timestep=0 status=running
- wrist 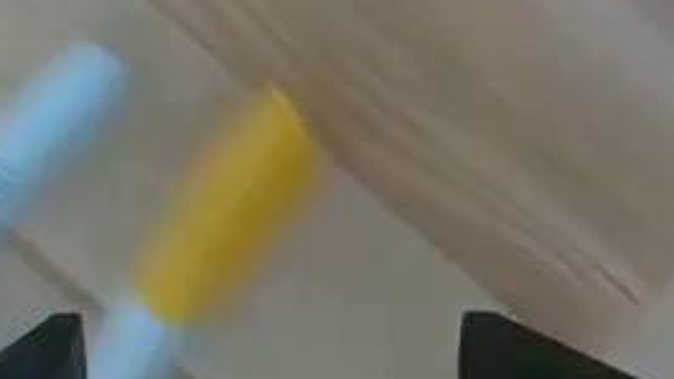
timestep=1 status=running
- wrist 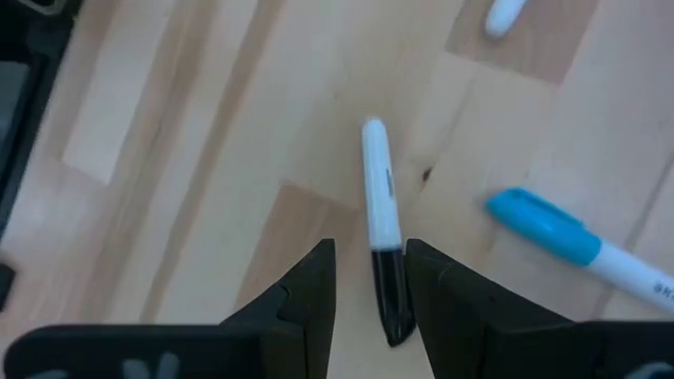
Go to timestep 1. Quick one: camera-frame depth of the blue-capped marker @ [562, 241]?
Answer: 113 mm
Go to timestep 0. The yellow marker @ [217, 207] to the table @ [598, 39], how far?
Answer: 58 mm
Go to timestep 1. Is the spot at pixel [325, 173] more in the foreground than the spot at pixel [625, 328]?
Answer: no
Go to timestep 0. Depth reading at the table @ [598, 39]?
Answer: 121 mm
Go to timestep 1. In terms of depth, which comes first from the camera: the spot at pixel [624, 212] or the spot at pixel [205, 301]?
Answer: the spot at pixel [624, 212]
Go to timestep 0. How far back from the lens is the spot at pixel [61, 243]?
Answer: 128 mm
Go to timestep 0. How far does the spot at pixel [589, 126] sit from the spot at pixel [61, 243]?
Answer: 81 mm
